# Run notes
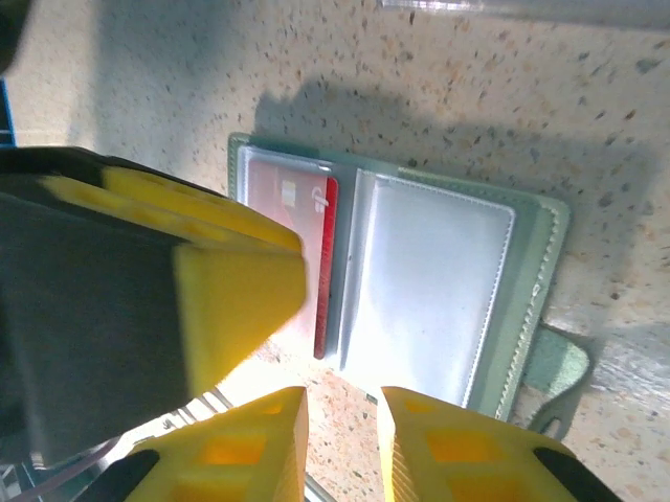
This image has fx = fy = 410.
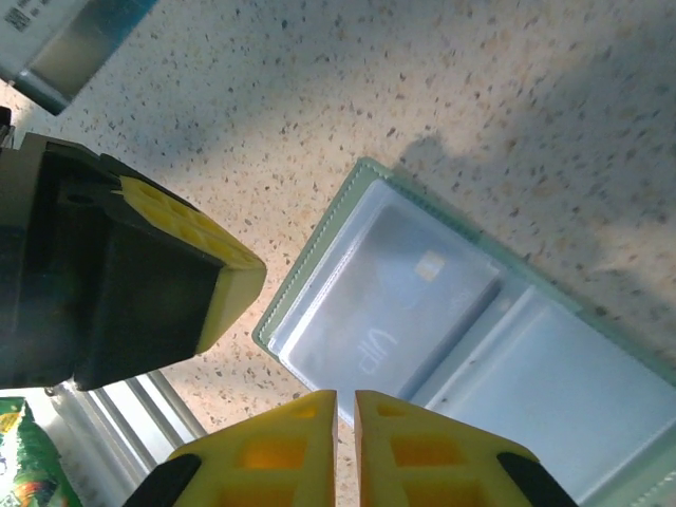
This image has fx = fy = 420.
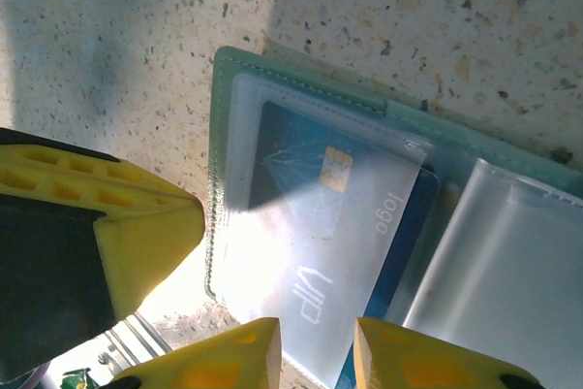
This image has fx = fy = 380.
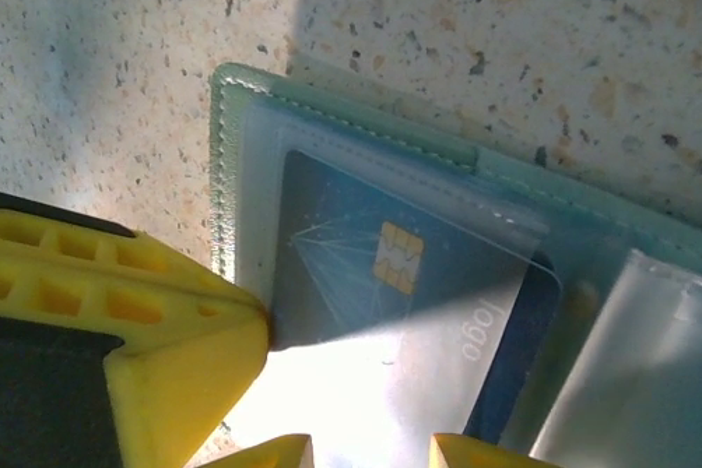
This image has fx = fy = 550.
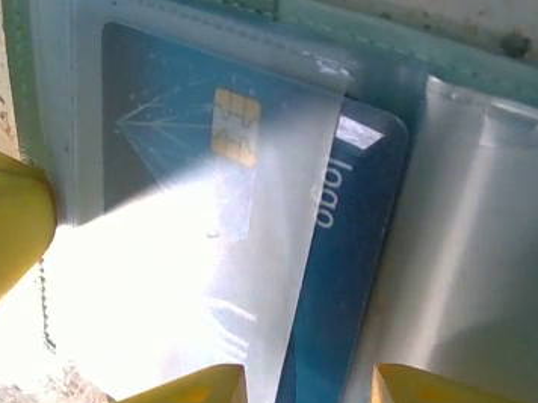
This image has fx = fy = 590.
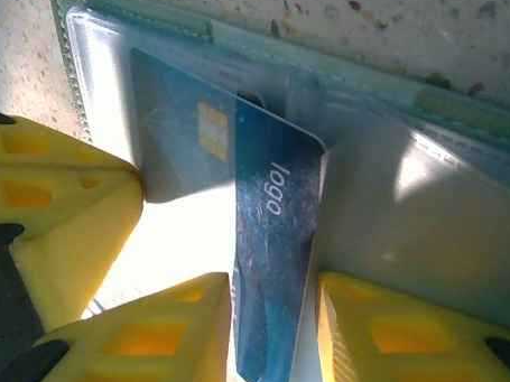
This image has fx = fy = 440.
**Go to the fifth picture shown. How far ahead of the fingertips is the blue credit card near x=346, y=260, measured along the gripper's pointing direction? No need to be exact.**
1cm

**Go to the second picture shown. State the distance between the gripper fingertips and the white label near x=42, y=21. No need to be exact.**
11cm

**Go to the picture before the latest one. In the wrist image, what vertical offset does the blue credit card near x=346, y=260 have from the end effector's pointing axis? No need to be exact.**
Up 2cm

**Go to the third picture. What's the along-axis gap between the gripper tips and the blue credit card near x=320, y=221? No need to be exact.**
3cm

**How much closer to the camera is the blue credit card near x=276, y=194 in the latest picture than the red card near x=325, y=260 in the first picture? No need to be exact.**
9cm

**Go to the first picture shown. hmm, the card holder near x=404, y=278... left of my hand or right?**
Right

